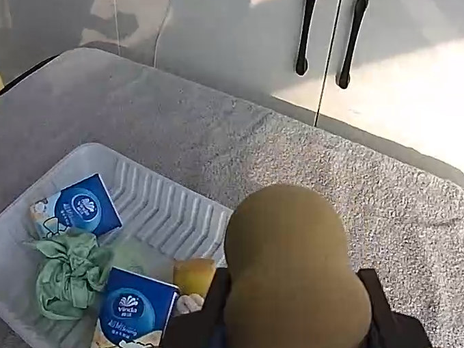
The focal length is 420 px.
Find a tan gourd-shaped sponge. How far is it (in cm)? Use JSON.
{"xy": [298, 312], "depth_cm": 9.0}
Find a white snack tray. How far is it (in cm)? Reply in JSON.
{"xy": [180, 223], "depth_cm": 38.6}
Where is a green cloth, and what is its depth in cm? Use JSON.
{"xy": [74, 275], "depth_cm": 29.4}
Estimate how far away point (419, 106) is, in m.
0.533
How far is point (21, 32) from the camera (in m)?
0.777
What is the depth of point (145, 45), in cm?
65.9
